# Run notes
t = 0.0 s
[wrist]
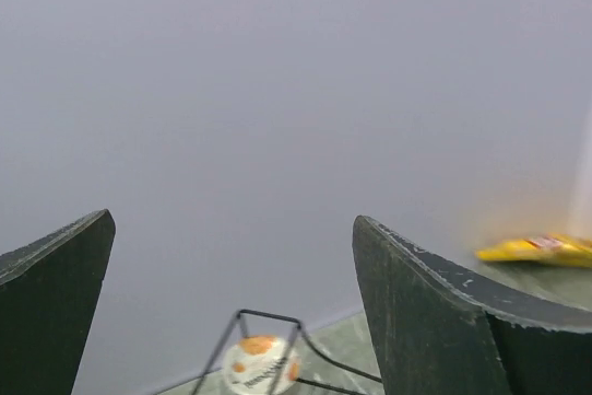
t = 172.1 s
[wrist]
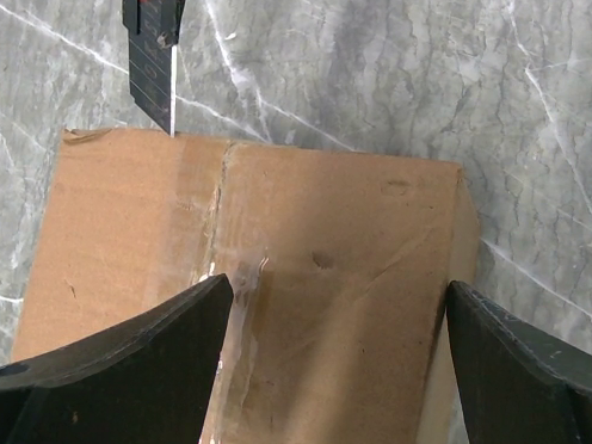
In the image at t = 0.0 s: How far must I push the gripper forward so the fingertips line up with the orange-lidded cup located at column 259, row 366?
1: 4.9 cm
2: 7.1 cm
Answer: 2
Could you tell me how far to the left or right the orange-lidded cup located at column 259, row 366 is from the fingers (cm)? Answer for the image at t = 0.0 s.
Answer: 2.0 cm right.
